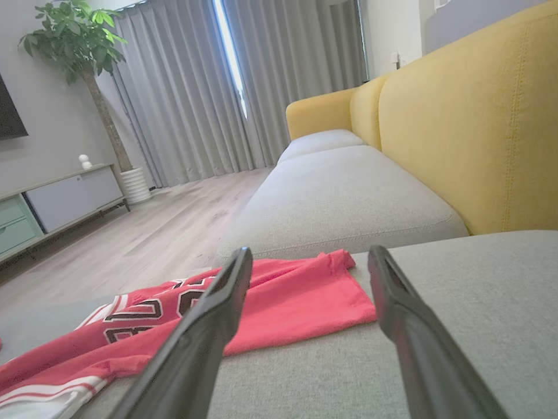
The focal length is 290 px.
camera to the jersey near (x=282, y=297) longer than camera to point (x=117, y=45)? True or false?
false
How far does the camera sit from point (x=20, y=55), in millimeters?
Point (x=20, y=55) sits about 2628 millimeters away.
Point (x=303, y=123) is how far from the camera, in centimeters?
I'd say 274.3 centimeters.
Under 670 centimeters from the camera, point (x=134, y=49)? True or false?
true
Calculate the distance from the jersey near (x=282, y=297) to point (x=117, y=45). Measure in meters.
About 3.938 meters.
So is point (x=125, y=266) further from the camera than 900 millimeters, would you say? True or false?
true
